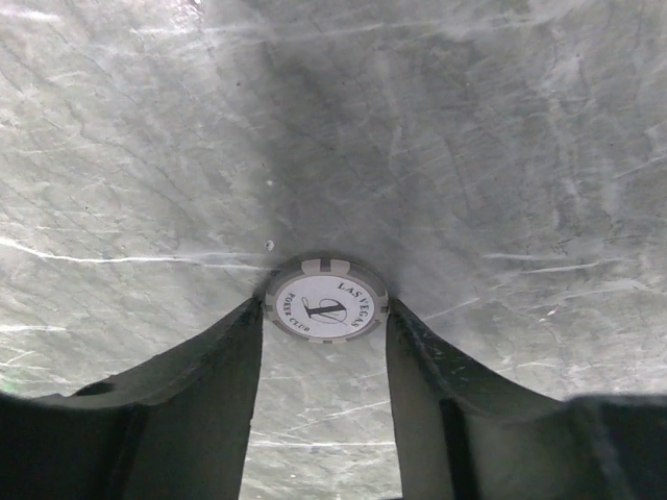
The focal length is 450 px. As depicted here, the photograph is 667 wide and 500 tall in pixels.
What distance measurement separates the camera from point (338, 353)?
16.9cm

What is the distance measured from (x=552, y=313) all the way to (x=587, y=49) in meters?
0.09

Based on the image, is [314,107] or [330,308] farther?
[330,308]

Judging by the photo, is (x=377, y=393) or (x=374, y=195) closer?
(x=374, y=195)

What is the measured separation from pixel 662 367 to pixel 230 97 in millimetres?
186

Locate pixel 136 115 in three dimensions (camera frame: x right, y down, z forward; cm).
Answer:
(-4.5, -3.1, 10.3)

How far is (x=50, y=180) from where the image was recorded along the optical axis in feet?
0.38

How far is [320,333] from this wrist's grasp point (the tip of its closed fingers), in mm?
12

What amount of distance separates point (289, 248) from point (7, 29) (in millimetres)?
80

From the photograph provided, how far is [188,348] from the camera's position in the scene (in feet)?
0.32

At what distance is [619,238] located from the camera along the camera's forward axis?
12.6 cm

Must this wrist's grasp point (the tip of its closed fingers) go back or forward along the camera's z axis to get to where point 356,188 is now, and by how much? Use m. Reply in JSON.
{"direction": "back", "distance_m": 0.033}

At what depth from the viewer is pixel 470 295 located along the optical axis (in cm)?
14.5

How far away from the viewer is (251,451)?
23.4cm

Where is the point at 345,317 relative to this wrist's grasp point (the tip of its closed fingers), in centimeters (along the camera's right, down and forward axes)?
(0.7, 0.4, -0.1)

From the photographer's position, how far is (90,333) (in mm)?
164

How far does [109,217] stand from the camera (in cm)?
12.5

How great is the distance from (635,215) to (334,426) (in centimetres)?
15.5

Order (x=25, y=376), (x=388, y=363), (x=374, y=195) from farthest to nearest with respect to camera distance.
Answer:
(x=25, y=376) → (x=388, y=363) → (x=374, y=195)

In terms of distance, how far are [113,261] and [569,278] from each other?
141mm

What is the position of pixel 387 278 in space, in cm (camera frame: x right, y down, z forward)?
(1.7, 0.9, 14.0)

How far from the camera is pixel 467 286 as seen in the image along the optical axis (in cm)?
14.2

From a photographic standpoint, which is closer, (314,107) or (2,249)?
(314,107)

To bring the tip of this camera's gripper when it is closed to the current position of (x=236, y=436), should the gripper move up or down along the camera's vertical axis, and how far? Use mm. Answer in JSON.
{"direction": "down", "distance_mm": 27}

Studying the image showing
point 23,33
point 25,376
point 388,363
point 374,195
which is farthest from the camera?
point 25,376

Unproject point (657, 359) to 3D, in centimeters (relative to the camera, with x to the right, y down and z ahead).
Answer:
(12.5, 4.2, 16.8)
